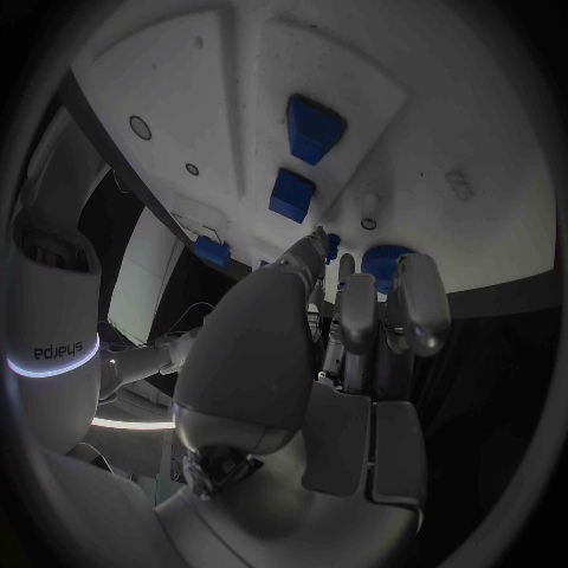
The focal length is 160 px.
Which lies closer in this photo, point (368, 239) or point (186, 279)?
point (368, 239)

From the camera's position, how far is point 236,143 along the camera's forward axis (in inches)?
3.07

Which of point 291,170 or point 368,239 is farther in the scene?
point 368,239

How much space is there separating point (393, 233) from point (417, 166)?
0.05m

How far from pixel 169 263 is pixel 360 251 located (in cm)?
192.1

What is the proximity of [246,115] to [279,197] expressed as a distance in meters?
0.04

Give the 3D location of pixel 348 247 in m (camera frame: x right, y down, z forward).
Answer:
(0.058, -0.028, 0.141)

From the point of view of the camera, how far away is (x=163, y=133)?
0.230 ft

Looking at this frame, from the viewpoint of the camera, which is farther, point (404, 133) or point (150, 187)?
point (150, 187)

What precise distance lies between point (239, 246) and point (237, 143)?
183 mm

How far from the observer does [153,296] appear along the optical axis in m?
1.36

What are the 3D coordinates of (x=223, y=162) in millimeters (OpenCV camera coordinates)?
(-41, -64, 89)

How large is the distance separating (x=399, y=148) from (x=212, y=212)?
0.18 m

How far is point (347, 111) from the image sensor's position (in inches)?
1.72

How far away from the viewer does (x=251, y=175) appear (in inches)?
4.13

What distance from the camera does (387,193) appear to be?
0.07 m

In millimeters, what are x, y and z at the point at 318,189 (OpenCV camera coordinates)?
(20, -45, 87)

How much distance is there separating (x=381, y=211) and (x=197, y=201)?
187 millimetres

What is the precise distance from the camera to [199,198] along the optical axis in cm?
15.3

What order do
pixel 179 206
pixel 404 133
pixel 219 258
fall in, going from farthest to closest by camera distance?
1. pixel 219 258
2. pixel 179 206
3. pixel 404 133

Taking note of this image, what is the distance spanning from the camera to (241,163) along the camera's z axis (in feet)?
0.32

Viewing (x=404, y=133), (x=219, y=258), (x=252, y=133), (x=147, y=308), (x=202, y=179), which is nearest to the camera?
(x=404, y=133)

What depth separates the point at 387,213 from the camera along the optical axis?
87 millimetres
